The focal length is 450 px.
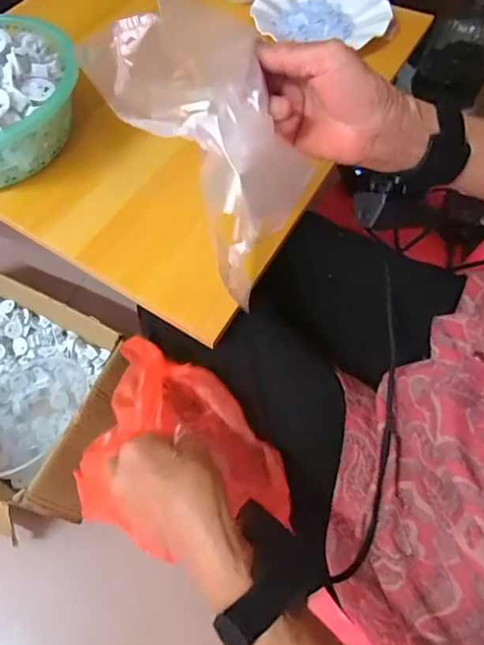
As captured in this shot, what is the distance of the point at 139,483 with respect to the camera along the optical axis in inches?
13.04

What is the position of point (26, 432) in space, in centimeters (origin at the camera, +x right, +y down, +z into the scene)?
(-40.1, 19.7, 83.3)

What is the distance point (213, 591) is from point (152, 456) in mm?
89

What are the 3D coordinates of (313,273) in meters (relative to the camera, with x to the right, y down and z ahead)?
(0.079, -0.060, 0.524)

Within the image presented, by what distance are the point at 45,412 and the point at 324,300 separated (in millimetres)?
599

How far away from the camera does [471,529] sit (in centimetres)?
34.3

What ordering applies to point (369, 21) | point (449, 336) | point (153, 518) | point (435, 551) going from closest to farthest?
point (153, 518)
point (435, 551)
point (449, 336)
point (369, 21)

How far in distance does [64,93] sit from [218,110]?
0.23 meters

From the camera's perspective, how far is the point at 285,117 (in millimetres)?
317

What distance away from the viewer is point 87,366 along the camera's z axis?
2.890 ft

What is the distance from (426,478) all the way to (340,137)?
26.6 centimetres

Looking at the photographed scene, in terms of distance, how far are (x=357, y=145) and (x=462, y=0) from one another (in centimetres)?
97.6

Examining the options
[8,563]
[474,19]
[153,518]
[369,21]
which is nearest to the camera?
[153,518]

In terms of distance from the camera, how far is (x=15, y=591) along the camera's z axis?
2.636 ft

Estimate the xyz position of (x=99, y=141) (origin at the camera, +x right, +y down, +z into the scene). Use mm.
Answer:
(-175, -222, 509)

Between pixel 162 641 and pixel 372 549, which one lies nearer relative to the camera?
pixel 372 549

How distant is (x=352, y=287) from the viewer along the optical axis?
1.720 feet

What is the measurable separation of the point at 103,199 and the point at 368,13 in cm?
47.1

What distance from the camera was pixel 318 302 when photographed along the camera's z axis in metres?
0.53

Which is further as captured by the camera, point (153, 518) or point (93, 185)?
point (93, 185)

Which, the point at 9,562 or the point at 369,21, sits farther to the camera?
the point at 9,562

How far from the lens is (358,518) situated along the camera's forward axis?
40.3 cm

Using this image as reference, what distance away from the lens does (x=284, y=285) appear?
52.3 cm
